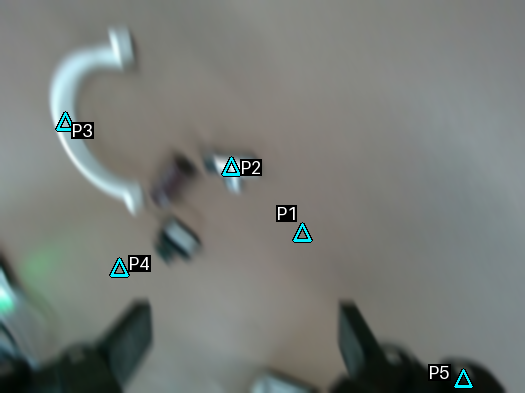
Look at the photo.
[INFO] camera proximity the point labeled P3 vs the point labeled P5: point labeled P5
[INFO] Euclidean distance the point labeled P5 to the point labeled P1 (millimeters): 298
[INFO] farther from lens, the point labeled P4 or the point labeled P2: point labeled P4
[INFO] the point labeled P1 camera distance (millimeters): 389
